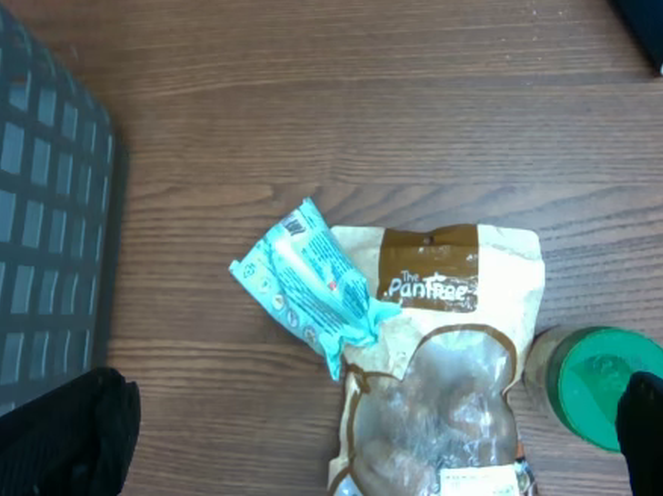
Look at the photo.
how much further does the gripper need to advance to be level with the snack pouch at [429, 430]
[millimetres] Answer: Roughly 152 millimetres.
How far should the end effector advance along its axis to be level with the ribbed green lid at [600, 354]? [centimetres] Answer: Roughly 13.7 centimetres.
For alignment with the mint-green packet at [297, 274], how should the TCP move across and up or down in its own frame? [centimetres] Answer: Left by 4.6 centimetres, then down by 10.7 centimetres.
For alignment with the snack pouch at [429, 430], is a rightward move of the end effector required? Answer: Yes.
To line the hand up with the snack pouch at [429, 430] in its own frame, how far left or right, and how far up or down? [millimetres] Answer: Right by 41 millimetres, then down by 182 millimetres.
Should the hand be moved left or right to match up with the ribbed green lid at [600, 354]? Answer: Right.
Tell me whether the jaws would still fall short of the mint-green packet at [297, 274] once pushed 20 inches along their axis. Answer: No.
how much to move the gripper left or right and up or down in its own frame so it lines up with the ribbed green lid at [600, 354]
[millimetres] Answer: Right by 128 millimetres, then down by 108 millimetres.
